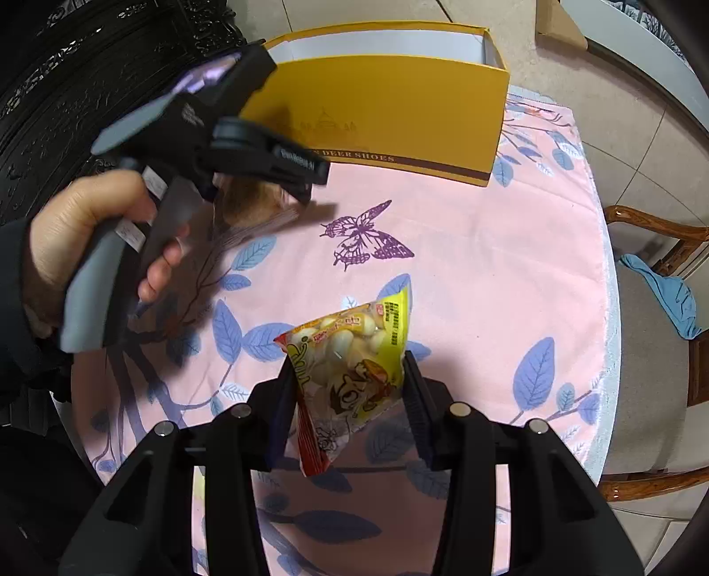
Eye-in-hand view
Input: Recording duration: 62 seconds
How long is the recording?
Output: 62 seconds
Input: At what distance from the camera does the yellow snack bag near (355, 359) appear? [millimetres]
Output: about 107 mm
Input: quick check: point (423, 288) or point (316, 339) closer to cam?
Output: point (316, 339)
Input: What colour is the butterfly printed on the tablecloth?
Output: The butterfly is purple.
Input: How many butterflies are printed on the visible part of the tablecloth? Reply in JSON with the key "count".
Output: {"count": 1}
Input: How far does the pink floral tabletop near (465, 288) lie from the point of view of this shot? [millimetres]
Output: about 182 mm
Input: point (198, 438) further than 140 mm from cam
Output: no
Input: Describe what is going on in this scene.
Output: A black gripper at the bottom of the view is around a colourful snack packet over a table covered with a leaf-patterned cloth. On the left, a person's hand holds a grey and black handheld device, and an open cardboard box sits at the far side of the table. A wooden chair with a cloth hanging on it stands to the right on a tiled floor.
